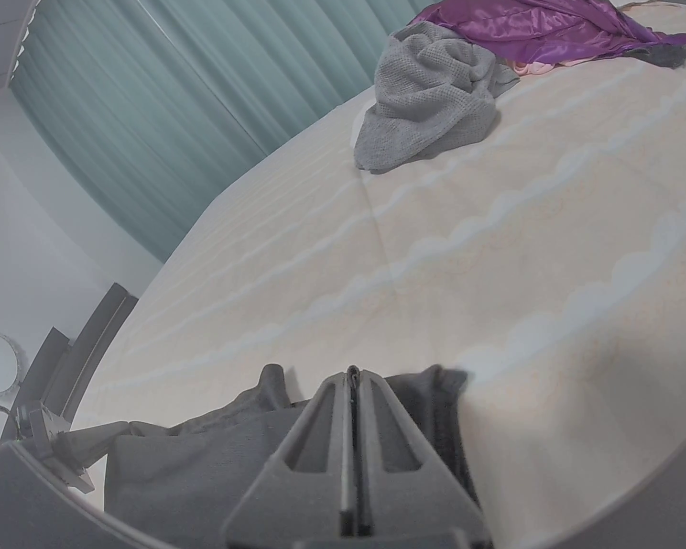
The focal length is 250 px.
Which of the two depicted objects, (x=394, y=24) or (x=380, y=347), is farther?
(x=394, y=24)

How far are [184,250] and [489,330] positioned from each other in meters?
0.905

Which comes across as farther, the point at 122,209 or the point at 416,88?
the point at 122,209

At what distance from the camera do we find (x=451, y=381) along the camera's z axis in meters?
0.093

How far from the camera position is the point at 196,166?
1494 millimetres

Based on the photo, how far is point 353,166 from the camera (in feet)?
1.033

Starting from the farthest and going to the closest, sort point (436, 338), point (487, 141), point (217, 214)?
point (217, 214), point (487, 141), point (436, 338)

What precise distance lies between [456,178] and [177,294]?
1.711 ft

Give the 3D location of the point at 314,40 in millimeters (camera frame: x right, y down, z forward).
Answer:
(-157, -1216, 966)

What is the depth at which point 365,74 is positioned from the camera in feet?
3.601

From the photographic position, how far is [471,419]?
3.27 inches

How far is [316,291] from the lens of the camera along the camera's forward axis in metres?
0.190

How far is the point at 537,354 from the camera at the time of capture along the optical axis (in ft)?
0.266

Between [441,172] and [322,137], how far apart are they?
532 mm

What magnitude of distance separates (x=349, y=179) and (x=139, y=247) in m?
2.589

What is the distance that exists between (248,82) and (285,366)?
1.574 metres

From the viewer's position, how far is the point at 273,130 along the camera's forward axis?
1332 millimetres

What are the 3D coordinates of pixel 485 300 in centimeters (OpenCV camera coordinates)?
(6.8, 1.3, 10.8)

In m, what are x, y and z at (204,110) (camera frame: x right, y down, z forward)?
(-0.873, -0.995, 1.217)

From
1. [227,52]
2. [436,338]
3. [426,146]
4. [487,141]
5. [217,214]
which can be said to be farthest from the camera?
[227,52]

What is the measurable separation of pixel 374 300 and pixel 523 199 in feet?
0.365

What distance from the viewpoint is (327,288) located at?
0.184m

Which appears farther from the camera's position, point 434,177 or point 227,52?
point 227,52
